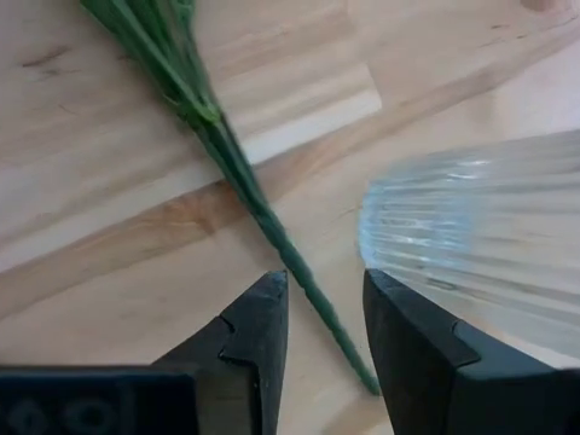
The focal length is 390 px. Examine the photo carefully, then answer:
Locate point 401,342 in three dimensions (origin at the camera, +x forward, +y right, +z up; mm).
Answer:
(76, 22, -25)

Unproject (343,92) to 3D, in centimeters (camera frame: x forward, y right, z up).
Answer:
(15.9, 2.2, 5.1)

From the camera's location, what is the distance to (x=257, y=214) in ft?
0.45

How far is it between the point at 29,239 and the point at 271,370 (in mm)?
87

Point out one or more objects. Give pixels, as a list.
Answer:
- ribbed clear glass vase (534, 253)

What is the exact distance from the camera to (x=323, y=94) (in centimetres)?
15.5

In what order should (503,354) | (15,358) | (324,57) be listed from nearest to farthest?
1. (503,354)
2. (15,358)
3. (324,57)

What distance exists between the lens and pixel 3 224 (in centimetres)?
11.2

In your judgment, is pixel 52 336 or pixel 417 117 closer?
pixel 52 336

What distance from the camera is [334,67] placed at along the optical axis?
156 mm

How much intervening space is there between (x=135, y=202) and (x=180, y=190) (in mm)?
15

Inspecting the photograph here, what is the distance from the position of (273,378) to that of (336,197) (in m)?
0.10

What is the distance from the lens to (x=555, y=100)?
22.0 centimetres

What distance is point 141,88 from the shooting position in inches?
4.97

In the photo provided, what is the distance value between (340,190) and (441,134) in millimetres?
63

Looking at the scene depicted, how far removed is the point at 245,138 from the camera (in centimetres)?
14.2

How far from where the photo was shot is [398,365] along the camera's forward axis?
79 mm

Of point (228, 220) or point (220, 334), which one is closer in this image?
point (220, 334)
